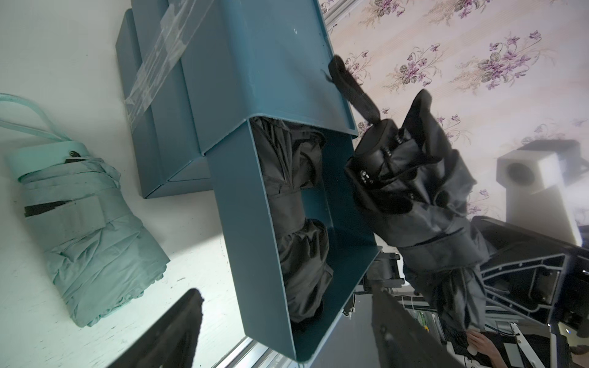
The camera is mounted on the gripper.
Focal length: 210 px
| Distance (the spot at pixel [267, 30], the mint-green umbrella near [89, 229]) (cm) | 22 |
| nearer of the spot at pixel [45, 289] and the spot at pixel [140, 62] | spot at pixel [45, 289] |
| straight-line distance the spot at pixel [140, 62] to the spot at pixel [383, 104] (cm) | 74 |
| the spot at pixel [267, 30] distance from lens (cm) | 16 |
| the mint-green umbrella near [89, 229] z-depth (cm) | 19 |
